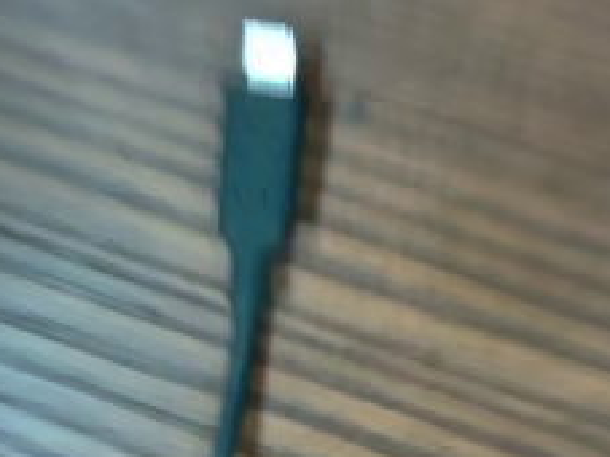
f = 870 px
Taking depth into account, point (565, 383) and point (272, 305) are 46 millimeters apart.
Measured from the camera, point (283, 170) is 126 millimeters away.
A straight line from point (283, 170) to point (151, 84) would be 24 millimeters long.
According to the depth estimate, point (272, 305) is 136 millimeters from the camera.
